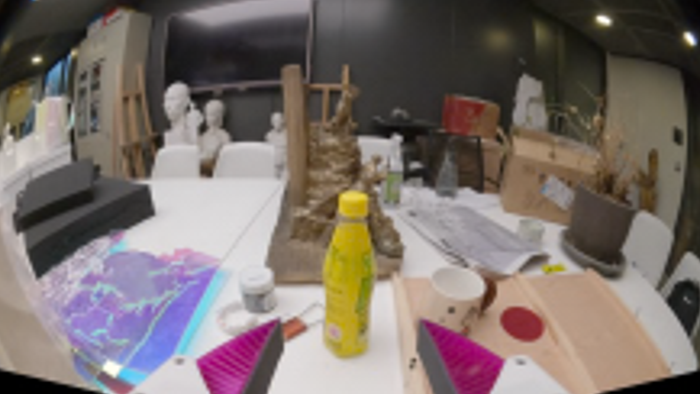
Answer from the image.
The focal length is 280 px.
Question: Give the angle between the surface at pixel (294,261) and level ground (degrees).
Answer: roughly 1°

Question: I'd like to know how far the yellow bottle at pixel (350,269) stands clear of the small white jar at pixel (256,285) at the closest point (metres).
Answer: roughly 0.118 meters

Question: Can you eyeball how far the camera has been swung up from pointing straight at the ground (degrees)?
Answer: roughly 71°

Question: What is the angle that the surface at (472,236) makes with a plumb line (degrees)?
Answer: roughly 85°

